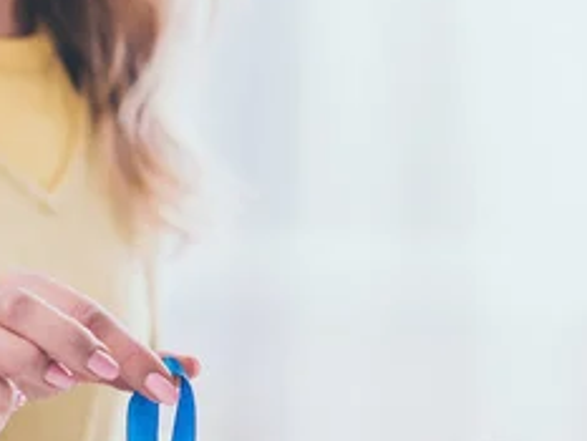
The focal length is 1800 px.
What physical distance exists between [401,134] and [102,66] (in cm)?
93

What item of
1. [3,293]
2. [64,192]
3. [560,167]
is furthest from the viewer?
[560,167]

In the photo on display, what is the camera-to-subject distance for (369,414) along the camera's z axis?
2.38 metres

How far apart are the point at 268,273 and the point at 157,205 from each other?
100 centimetres

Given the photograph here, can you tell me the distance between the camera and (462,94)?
2291mm

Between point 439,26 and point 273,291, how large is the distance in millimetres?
416

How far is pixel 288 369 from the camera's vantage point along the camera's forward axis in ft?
7.87

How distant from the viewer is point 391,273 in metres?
2.35

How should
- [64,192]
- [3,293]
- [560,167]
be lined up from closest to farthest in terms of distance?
[3,293], [64,192], [560,167]

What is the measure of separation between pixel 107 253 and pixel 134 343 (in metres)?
0.49

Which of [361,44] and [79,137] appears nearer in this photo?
[79,137]

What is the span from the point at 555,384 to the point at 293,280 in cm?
37

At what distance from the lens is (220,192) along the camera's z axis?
4.96 ft

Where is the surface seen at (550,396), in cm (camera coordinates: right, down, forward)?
(33, 22, 230)

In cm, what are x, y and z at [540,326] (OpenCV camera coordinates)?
(31, 13, 229)

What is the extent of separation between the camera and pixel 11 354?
834 millimetres

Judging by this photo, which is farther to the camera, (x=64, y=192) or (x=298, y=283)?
(x=298, y=283)

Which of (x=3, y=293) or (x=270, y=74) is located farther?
(x=270, y=74)

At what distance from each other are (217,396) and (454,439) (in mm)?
329

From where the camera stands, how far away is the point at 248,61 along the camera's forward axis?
2387 millimetres

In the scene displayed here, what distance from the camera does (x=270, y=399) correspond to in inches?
94.8

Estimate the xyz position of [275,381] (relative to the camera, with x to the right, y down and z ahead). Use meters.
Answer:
(-0.02, 0.22, 2.41)

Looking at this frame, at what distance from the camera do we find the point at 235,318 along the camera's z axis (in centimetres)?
243
